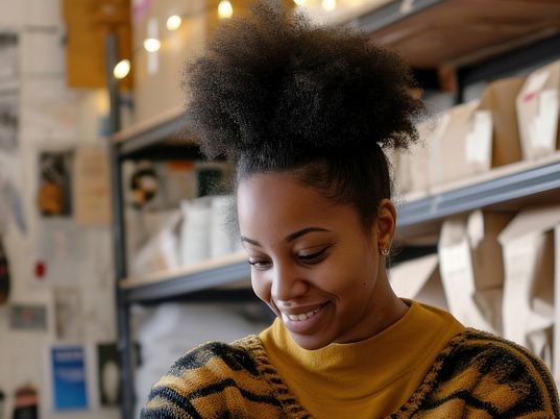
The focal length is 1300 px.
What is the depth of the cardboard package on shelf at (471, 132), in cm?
262.5
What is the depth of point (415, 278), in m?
2.848
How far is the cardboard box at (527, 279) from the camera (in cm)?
254.3
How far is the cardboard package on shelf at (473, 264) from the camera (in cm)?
267.2
